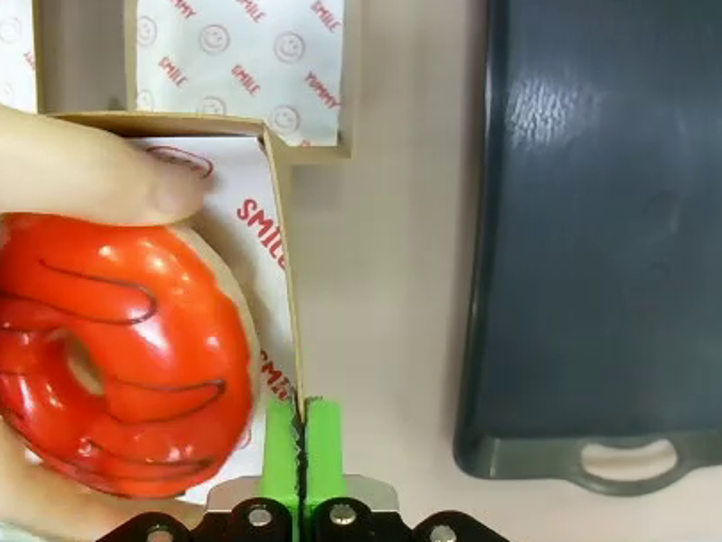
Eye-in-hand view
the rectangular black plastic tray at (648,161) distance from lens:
38.8 centimeters
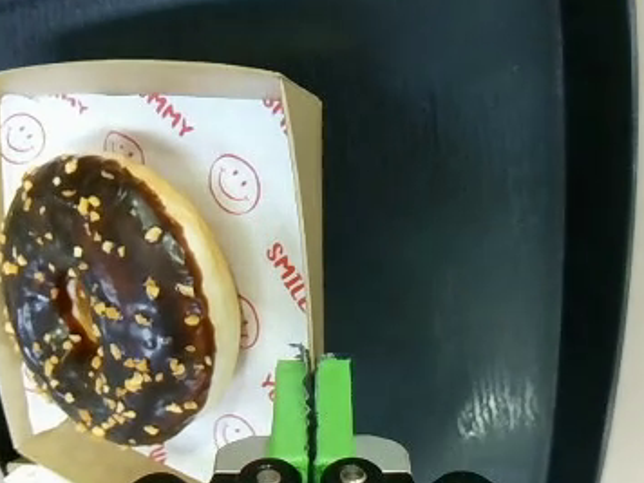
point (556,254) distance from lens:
24.3 centimeters
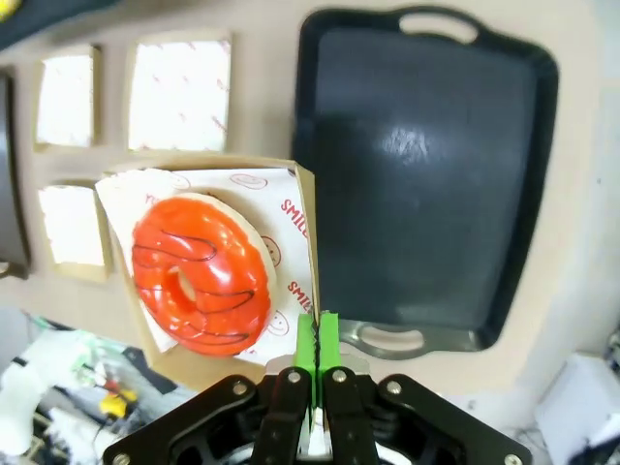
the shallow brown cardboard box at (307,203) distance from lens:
13.8 centimeters
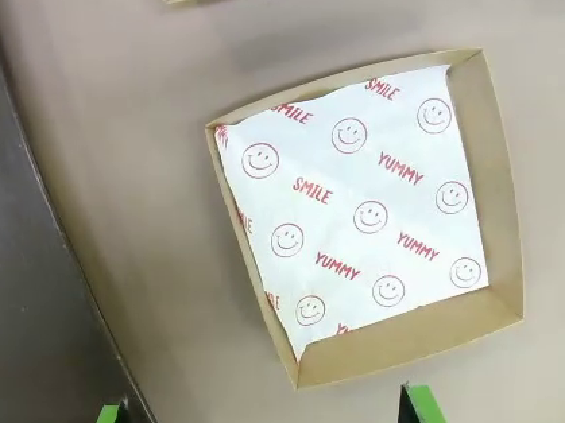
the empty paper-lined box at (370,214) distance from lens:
24.8 centimeters
